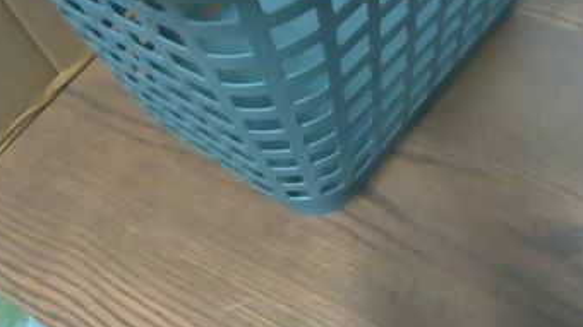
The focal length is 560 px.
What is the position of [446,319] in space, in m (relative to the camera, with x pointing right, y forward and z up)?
(0.106, 0.376, -0.107)

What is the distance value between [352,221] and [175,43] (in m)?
0.218

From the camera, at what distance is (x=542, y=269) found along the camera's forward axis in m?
0.380

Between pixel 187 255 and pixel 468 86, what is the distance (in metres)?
0.279

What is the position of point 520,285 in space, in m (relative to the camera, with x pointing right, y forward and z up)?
(0.158, 0.377, -0.084)

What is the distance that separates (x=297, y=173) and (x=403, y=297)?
120mm

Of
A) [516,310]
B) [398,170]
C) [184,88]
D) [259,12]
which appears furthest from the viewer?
[398,170]

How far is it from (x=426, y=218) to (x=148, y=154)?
0.260 m

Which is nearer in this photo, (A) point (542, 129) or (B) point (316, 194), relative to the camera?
(B) point (316, 194)

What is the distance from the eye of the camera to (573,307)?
362 millimetres

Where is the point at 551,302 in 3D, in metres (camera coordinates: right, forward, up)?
(0.175, 0.366, -0.093)

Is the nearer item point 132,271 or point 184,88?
point 184,88

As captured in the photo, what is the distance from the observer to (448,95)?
0.483m

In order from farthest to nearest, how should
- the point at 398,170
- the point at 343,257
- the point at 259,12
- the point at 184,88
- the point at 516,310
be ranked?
the point at 398,170, the point at 343,257, the point at 516,310, the point at 184,88, the point at 259,12

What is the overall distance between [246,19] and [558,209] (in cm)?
28.9

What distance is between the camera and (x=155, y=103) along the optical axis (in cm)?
42.4

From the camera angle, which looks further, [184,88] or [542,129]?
[542,129]

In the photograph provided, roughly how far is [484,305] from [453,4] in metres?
0.207

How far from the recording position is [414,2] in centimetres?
31.6

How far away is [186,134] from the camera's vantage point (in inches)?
17.63

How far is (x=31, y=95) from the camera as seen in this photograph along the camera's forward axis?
22.62 inches

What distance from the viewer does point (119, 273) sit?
0.455 metres

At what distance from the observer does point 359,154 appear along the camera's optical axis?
390 mm
